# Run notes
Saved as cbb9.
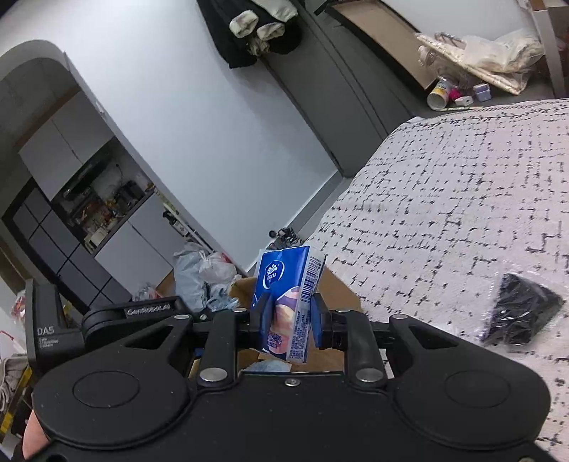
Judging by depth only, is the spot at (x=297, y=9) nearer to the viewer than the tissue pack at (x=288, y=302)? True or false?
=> false
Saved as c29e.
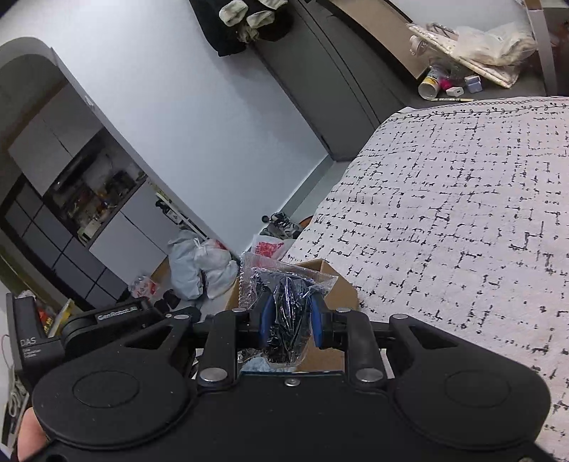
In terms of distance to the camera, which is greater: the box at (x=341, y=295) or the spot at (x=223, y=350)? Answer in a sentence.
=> My answer is the box at (x=341, y=295).
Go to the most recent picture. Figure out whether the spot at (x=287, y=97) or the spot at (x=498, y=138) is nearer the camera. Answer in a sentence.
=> The spot at (x=498, y=138) is the nearer one.
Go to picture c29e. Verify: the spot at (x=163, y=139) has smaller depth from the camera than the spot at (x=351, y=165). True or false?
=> false
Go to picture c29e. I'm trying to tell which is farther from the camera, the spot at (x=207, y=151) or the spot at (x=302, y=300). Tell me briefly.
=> Farther: the spot at (x=207, y=151)
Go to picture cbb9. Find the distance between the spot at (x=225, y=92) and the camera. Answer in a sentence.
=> The depth is 1.261m.
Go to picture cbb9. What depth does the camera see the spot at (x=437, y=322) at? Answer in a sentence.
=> That's 0.224m.
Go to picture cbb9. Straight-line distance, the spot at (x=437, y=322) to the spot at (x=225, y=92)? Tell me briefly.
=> About 1.435m.
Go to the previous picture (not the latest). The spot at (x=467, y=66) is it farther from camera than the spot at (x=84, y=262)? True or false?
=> false
